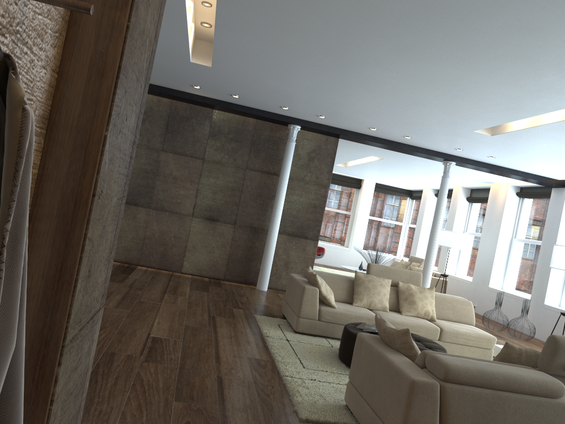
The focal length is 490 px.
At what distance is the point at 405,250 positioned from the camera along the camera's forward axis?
53.6 feet

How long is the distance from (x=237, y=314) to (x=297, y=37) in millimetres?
3417

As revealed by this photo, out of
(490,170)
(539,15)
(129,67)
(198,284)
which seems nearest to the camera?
(129,67)

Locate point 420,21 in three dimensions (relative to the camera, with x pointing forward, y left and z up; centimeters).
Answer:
(372, -105, 144)

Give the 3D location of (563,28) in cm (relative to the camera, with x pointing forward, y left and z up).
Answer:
(338, -194, 127)

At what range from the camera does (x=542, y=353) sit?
3.20 m

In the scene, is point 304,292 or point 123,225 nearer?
point 304,292

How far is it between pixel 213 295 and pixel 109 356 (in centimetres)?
334

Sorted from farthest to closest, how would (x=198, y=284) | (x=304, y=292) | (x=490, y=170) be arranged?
(x=490, y=170) > (x=198, y=284) > (x=304, y=292)

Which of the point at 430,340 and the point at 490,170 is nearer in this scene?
the point at 430,340

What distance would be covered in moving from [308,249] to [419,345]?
4.15 m

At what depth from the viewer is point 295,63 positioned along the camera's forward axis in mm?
5335

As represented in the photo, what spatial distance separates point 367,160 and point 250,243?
4572 mm

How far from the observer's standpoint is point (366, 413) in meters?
3.27

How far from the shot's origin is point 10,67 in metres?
0.54

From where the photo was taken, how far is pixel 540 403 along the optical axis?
291 cm

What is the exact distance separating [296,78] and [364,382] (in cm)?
378

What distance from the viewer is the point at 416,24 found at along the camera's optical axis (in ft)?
12.4

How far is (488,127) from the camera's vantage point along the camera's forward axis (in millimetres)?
6413

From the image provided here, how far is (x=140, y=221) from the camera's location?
27.4 ft

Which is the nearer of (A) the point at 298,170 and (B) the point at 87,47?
(B) the point at 87,47

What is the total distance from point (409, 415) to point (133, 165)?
6687 mm

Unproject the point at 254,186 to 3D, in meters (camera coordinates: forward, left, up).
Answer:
(8.64, 0.49, 0.44)
